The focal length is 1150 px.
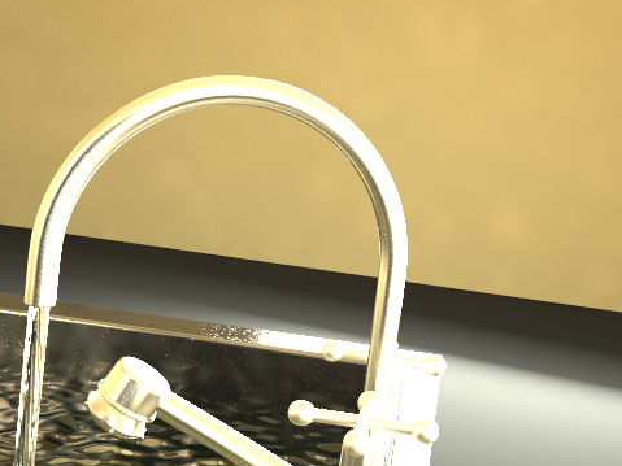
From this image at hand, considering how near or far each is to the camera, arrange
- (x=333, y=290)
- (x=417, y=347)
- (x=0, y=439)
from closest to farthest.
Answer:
1. (x=0, y=439)
2. (x=417, y=347)
3. (x=333, y=290)

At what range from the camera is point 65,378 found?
6.15ft

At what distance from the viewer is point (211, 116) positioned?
6.10 meters

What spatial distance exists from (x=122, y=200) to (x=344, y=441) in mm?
5598

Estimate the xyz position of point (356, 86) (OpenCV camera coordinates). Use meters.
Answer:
(0.24, -0.76, 5.96)

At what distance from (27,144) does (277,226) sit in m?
1.39

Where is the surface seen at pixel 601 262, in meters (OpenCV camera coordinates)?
(1.52, 0.16, 5.92)

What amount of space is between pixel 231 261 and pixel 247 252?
0.13 m

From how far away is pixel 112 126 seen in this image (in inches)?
29.8

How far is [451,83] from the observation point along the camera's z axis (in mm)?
5886

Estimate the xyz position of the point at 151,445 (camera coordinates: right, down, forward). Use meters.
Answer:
(-0.22, 0.30, 1.68)

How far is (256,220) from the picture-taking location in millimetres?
6145

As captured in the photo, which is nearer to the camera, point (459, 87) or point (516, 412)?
point (516, 412)

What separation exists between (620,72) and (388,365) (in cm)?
521

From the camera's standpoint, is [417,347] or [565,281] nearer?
[417,347]

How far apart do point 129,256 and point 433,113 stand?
1.71 metres

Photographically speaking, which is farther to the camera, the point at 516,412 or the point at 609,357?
the point at 609,357

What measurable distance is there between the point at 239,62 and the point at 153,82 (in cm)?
47

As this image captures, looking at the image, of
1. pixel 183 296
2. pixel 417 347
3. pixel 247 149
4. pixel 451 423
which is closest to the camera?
pixel 451 423

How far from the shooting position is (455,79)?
5.88m

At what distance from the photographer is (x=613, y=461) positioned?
3687 millimetres

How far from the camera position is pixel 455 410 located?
4030 mm

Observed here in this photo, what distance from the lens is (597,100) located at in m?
5.79
